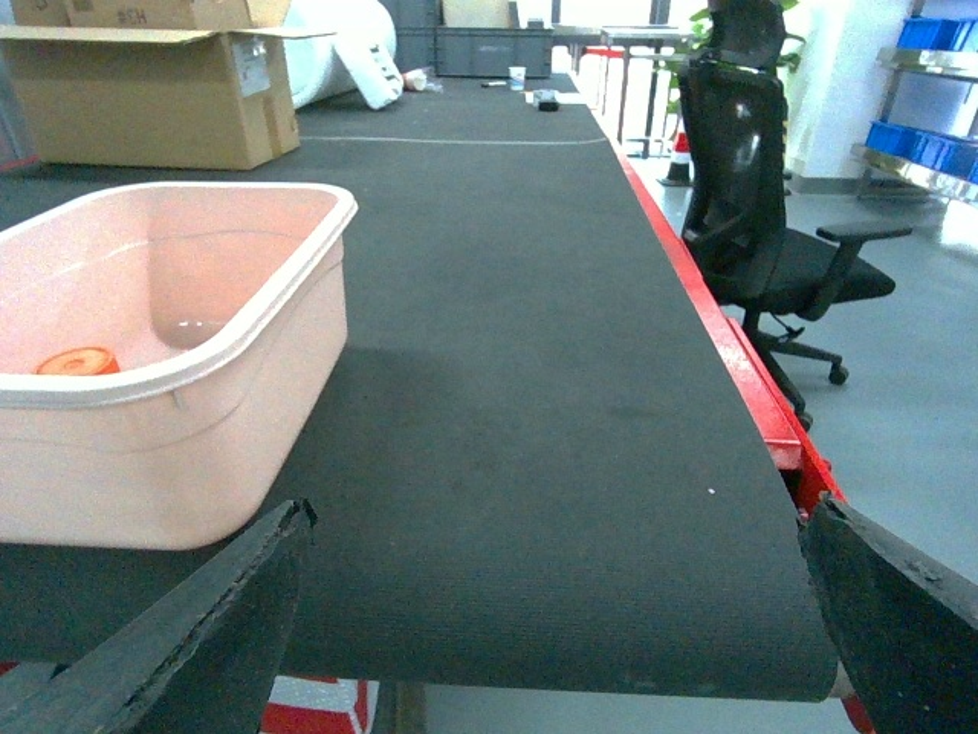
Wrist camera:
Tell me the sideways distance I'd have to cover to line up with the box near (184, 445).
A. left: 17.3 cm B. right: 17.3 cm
A
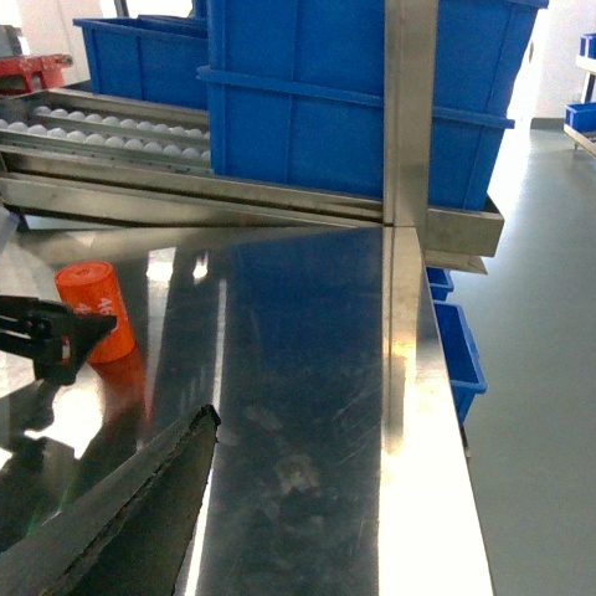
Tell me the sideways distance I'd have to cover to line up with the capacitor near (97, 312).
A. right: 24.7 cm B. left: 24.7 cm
B
